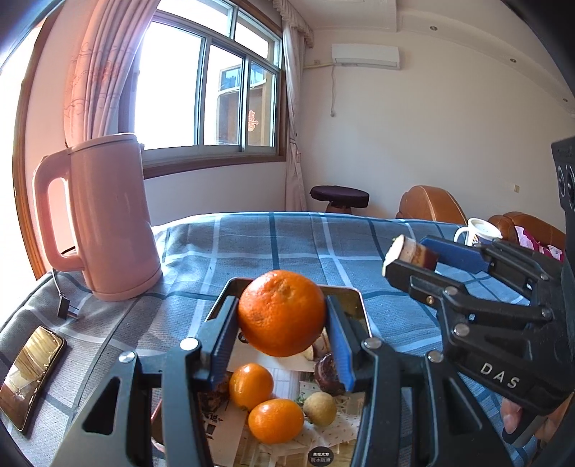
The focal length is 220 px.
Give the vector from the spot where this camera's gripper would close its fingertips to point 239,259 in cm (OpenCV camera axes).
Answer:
(-6.8, -1.2, 22.8)

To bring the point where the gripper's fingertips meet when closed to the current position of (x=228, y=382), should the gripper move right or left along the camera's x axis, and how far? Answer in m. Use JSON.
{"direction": "left", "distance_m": 0.042}

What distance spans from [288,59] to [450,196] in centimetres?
197.4

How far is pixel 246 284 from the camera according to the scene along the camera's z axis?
0.817 feet

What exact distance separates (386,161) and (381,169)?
12.0 centimetres

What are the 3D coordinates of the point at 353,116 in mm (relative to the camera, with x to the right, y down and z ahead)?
(816, -1455, 2076)

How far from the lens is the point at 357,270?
34.8 centimetres

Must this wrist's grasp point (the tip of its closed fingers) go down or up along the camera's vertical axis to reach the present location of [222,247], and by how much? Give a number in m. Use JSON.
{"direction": "up", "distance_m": 0.032}

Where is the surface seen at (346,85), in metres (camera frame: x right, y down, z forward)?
(0.752, -1.843, 1.946)

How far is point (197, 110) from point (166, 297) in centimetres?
136.5

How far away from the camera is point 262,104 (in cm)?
190.5

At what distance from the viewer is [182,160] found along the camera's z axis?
3.748 ft

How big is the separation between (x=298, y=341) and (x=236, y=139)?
1.883 meters

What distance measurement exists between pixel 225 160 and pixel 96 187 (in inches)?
54.05

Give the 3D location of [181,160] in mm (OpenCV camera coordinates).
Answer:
(-593, -510, 1140)

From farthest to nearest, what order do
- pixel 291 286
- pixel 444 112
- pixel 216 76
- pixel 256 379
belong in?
1. pixel 444 112
2. pixel 216 76
3. pixel 256 379
4. pixel 291 286

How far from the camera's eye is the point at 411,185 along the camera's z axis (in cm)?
208.1

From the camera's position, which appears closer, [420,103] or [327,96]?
[420,103]

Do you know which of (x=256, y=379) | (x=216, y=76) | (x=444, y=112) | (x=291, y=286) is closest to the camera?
(x=291, y=286)

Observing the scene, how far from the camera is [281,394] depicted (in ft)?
0.519

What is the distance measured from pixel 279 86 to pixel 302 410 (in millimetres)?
2516

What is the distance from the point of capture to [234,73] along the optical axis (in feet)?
4.484

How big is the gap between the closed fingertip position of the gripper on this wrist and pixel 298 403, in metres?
0.100

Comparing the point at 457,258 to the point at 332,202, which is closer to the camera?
the point at 457,258

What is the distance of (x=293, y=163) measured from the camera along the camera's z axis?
90.46 inches

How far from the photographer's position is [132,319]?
214 mm

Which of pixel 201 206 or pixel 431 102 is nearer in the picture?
pixel 201 206
